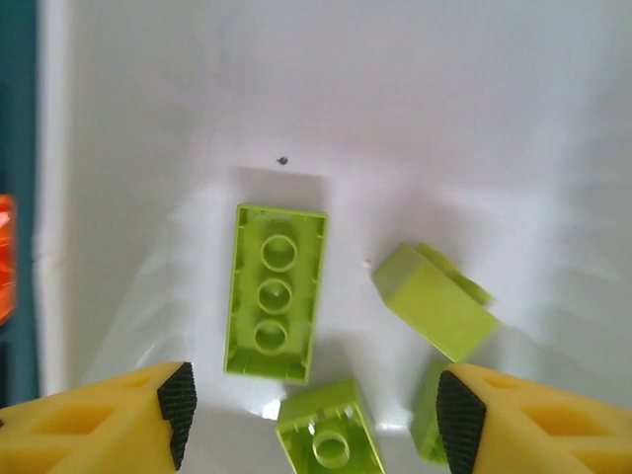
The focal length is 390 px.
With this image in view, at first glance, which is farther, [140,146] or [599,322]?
[599,322]

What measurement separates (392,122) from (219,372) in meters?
0.12

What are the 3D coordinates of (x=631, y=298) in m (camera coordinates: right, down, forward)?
(0.110, 0.021, 0.133)

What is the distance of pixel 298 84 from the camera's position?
0.14 meters

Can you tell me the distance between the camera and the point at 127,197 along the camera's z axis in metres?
0.11

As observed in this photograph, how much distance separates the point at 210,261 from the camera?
0.15 metres

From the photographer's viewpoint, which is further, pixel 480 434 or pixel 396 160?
pixel 396 160

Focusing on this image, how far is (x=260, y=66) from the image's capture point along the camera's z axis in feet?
0.44

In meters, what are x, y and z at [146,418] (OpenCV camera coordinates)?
(-0.030, 0.033, 0.070)

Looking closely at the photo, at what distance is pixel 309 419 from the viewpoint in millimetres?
137

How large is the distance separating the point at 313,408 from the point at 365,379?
0.03 m

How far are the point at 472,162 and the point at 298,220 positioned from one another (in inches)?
2.64

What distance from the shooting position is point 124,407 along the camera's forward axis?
0.07 meters

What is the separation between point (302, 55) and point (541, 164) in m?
0.09

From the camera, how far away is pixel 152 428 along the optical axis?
2.84 inches

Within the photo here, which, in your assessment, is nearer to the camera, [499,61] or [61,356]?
[61,356]

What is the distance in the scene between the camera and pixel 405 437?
6.35 inches

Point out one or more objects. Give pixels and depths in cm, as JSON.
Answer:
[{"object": "white container", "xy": [444, 118], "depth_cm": 13.8}]
